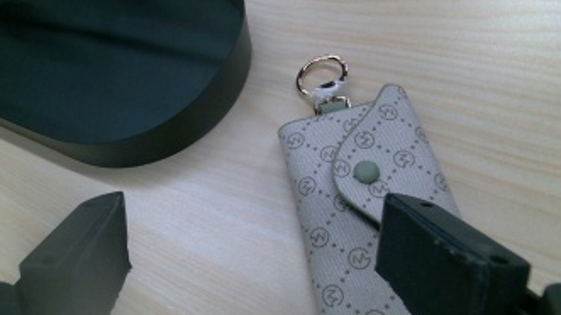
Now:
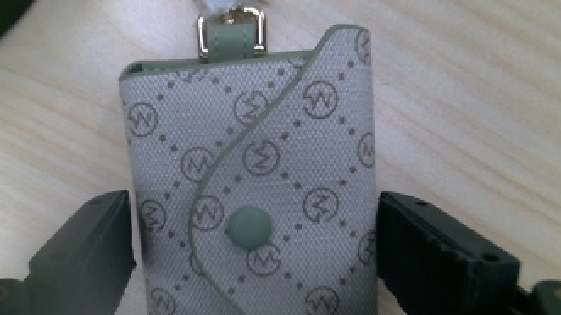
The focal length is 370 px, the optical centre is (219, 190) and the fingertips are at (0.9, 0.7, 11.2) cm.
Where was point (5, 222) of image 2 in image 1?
[206, 229]
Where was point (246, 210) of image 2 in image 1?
[363, 163]
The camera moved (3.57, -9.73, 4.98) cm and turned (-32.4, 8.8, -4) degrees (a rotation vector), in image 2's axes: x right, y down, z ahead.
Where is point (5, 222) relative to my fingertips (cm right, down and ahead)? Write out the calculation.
In image 1: (206, 229)
Lens distortion: small
With the camera's turn undone = (206, 229) rotated by (32.4, -8.8, 4) degrees = (147, 1)
Parallax in y = 1 - 222 = -221 px
Pixels from centre = 1 - 190 = -189 px
Depth = (focal length * move down - pixels from centre * move ahead) / parallax = (370 * (-9.73) - (-189) * 4.98) / (-221) = (-3600.1 - (-941.22)) / (-221) = -2658.88 / (-221) = 12.0 cm
Right of the camera = (x - centre x) * depth / focal length = (5 - 219) * 12.0 / 370 = -6.9 cm
Down from the camera = (y - centre y) * depth / focal length = (222 - 190) * 12.0 / 370 = 1.0 cm
Offset = (right, down, depth) - fingertips = (-6.9, 1.0, 12.0) - (0.9, 0.7, 11.2) = (-7.8, 0.3, 0.8) cm
Is that point where the fingertips would close? no
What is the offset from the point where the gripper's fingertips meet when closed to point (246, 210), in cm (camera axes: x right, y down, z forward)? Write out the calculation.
In image 1: (363, 163)
Lens distortion: small
With the camera's turn undone = (363, 163) rotated by (32.4, -8.8, 4) degrees = (334, -65)
Parallax in y = -65 - 210 = -275 px
Pixels from centre = -65 - 190 = -255 px
Depth = (focal length * move down - pixels from centre * move ahead) / parallax = (370 * (-9.73) - (-255) * 4.98) / (-275) = (-3600.1 - (-1269.9)) / (-275) = -2330.2 / (-275) = 8.5 cm
Right of the camera = (x - centre x) * depth / focal length = (246 - 219) * 8.5 / 370 = 0.6 cm
Down from the camera = (y - centre y) * depth / focal length = (210 - 190) * 8.5 / 370 = 0.5 cm
Offset = (right, down, depth) - fingertips = (0.6, 0.5, 8.5) - (0.9, 0.7, 11.2) = (-0.3, -0.2, -2.7) cm
Is that point where the fingertips would close? maybe
